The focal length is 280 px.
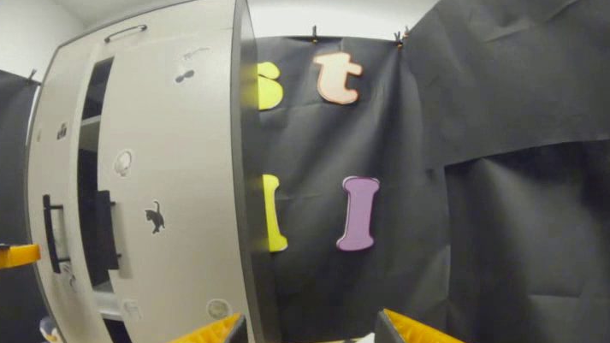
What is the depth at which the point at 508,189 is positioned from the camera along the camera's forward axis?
56.7 cm

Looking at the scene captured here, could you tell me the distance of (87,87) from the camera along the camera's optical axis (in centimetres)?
47.1

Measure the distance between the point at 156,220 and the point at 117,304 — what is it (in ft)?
0.778

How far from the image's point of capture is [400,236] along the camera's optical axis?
0.942m

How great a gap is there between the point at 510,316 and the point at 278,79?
1.208m

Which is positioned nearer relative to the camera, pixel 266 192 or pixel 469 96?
pixel 469 96

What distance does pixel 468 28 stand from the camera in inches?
24.95

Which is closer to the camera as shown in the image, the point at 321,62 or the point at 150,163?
the point at 150,163

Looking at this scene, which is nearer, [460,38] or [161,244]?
[161,244]

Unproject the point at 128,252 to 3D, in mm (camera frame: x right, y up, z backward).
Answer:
(-323, -155, -405)

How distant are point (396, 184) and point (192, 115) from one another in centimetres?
77.4

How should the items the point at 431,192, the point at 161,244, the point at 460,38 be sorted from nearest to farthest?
1. the point at 161,244
2. the point at 460,38
3. the point at 431,192

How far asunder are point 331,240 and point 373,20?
1199 millimetres

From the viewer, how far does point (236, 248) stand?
0.414 metres

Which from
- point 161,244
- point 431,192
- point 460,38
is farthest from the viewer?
point 431,192

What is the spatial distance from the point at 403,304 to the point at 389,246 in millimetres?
274

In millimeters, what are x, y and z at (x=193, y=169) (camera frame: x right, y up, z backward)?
(-182, 7, -427)

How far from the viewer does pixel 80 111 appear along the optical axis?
0.455 meters

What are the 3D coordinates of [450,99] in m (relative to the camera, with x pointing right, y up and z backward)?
(0.476, 0.287, -0.797)

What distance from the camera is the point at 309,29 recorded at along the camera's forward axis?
44.38 inches

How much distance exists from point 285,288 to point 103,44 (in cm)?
103.6

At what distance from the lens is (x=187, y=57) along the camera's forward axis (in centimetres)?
45.5

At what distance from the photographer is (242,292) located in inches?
15.94
